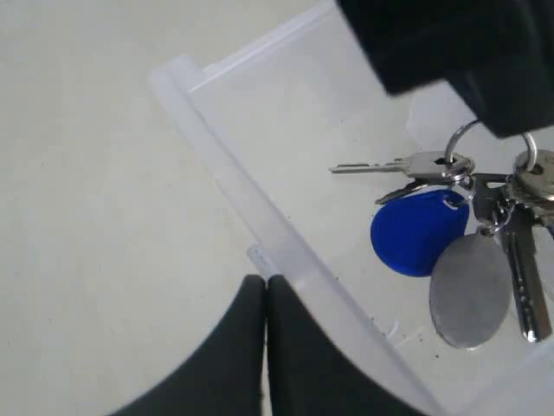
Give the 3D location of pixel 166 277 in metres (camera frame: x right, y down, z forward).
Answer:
(-0.081, 0.064, 0.316)

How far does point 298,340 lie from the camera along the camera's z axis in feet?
0.270

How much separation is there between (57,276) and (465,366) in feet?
0.954

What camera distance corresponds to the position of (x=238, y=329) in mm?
86

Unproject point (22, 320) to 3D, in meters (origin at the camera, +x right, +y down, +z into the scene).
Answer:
(-0.177, 0.090, 0.300)

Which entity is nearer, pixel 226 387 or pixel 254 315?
pixel 226 387

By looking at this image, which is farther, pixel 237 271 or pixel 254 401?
pixel 237 271

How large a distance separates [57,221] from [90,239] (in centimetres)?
3.6

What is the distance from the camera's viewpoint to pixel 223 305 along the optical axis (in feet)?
0.985

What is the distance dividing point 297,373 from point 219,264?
0.256m

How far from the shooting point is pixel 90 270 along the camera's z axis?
12.66 inches

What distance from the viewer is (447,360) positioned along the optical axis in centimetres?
27.9

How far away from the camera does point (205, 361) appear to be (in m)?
0.074

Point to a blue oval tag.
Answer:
[415,232]

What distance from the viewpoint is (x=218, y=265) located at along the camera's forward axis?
1.052ft

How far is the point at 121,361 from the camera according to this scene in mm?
280

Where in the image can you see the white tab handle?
[258, 256]

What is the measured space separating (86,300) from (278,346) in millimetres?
267

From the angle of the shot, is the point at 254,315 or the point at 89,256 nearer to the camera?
the point at 254,315

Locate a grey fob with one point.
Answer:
[467,294]
